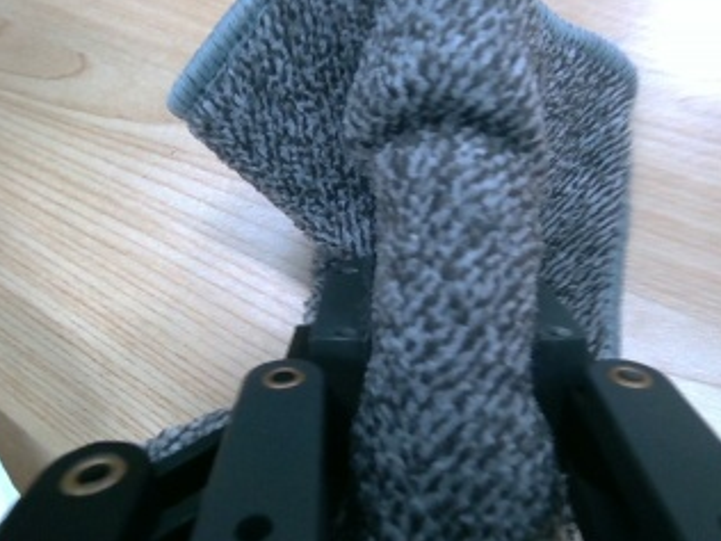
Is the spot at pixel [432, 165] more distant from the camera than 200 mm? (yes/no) no
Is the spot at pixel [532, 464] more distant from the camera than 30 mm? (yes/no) yes
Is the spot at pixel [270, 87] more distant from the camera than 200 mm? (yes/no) no
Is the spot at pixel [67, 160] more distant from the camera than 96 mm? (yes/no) yes
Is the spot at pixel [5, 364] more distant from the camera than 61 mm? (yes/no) yes
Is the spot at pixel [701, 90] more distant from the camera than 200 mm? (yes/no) no
